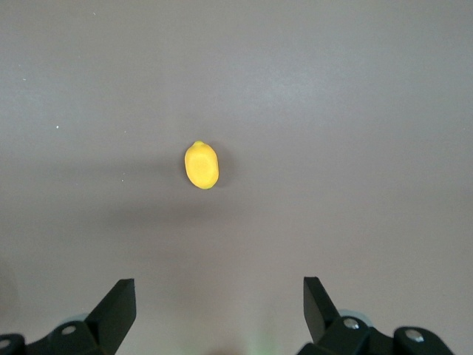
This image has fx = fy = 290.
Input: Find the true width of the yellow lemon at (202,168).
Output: 6.0 centimeters.
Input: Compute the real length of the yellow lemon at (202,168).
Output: 9.0 centimeters.
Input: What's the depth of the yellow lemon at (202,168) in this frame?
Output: 51.9 centimeters.
